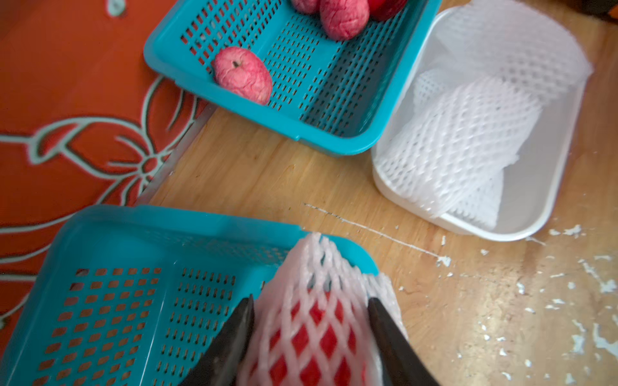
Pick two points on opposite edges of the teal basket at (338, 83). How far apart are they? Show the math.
Actual size ~ 23.1 cm
Opposite edges: (169, 77), (407, 77)
Apparent size = 407 - 169 = 238 px
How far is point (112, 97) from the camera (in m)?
0.240
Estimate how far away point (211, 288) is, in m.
0.253
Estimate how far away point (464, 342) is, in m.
0.220
